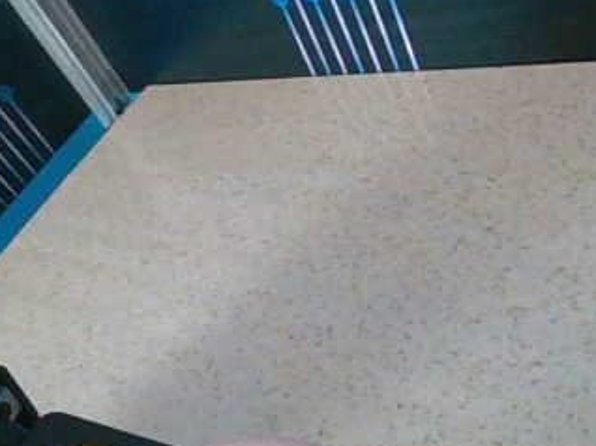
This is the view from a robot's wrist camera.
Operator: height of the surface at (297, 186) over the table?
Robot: It's 0.0 cm up.
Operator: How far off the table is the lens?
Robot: It's 35.2 cm up.
